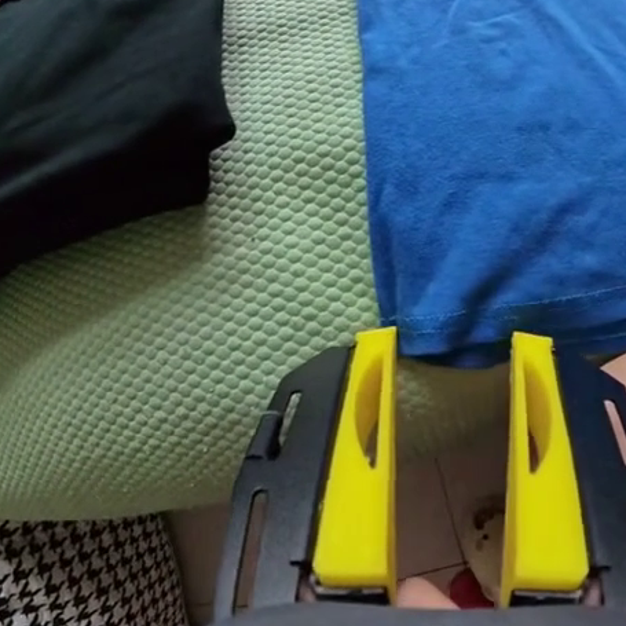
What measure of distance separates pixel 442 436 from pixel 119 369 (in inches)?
6.78

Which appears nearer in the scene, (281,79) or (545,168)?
(545,168)

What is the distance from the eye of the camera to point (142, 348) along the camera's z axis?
0.198 m

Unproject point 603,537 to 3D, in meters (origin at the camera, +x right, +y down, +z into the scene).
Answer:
(0.051, 0.042, 0.049)

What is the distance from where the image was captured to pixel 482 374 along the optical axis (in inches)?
6.34

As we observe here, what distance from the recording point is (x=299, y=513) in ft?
0.238

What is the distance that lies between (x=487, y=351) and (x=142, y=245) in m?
0.183

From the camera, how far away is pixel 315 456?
83 millimetres

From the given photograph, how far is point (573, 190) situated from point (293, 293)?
0.448 feet

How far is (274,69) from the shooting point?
0.205m

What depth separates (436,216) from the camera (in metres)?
0.158

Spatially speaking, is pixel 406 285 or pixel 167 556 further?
pixel 167 556

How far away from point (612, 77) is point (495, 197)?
112 millimetres

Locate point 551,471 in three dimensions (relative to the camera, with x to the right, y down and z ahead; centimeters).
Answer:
(4.8, 3.3, 6.5)

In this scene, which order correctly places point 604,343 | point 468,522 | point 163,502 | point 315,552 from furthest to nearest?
point 468,522, point 163,502, point 604,343, point 315,552

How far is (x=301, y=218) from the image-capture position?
0.186 meters

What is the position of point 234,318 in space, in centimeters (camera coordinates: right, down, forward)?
(-3.8, 0.2, 18.8)

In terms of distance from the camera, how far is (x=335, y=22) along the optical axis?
0.203 metres

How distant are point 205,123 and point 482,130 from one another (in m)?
0.126

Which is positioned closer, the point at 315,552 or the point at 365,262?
the point at 315,552

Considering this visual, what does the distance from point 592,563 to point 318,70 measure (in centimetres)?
23.8

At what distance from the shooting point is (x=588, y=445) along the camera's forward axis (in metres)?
0.066

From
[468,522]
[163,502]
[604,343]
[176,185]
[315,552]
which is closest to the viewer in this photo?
[315,552]
